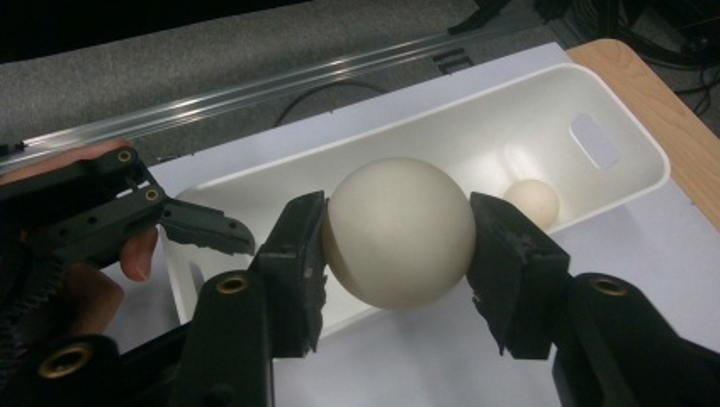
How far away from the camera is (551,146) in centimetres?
28.8

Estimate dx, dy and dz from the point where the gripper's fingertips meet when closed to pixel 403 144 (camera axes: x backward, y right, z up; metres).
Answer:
(-0.133, 0.020, 0.045)

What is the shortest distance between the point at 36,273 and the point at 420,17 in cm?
143.7

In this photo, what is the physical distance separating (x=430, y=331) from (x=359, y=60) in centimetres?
111.9

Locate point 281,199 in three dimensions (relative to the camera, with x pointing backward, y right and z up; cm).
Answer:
(-24.2, -5.1, 0.2)

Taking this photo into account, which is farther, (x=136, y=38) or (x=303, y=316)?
(x=136, y=38)

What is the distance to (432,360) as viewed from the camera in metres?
0.253

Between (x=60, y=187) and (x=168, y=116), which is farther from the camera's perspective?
(x=168, y=116)

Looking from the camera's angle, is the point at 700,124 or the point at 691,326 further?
the point at 700,124

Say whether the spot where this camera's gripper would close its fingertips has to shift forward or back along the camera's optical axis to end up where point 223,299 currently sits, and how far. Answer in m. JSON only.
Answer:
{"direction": "back", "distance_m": 0.047}

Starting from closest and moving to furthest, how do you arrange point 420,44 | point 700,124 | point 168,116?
1. point 700,124
2. point 168,116
3. point 420,44

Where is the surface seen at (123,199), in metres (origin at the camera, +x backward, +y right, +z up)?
(-0.155, -0.100, 0.002)

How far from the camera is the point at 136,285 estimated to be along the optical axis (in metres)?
0.272

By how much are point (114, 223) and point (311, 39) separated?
1.278 meters

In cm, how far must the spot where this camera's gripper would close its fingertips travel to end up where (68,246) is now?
12.8

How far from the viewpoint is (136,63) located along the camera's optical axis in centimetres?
123.1

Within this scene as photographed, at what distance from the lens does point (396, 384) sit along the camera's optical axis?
24.7 centimetres

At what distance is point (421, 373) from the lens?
0.819 ft

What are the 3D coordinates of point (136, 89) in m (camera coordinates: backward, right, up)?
(-1.193, -0.724, 0.371)

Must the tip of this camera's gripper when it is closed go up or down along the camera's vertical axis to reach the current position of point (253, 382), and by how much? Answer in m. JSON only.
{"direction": "down", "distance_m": 0.017}

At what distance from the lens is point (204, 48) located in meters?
1.265

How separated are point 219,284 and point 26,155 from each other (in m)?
1.401

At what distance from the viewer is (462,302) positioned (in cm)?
27.0

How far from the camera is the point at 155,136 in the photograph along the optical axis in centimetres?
114.1

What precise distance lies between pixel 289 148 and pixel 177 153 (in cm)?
93.8

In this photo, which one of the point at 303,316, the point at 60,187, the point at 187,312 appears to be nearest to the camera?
the point at 303,316

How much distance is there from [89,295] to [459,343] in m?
0.227
